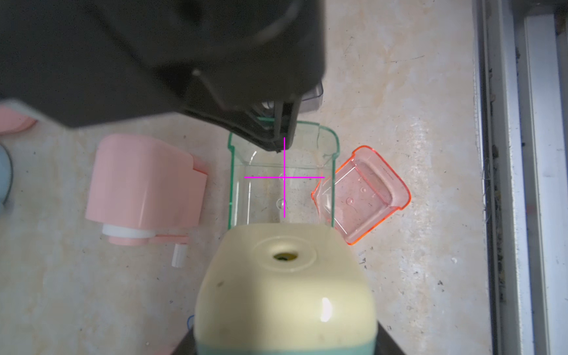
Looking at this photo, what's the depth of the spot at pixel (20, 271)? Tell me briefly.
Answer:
Looks like 9.4 inches.
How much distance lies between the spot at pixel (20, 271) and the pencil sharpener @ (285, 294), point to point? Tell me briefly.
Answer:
About 14.0 inches, straight-line.
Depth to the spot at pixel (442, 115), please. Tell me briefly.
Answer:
Somewhere near 7.8 inches.
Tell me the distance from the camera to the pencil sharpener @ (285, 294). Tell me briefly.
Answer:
I'd estimate 2.2 inches.
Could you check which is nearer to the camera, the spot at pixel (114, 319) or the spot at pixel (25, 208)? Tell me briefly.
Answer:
That would be the spot at pixel (114, 319).
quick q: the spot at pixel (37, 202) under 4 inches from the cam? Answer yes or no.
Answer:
no
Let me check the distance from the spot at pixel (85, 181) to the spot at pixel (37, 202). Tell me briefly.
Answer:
About 2.7 inches.
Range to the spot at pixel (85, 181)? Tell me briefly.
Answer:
9.6 inches or so.
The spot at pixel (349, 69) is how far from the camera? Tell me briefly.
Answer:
8.6 inches from the camera.
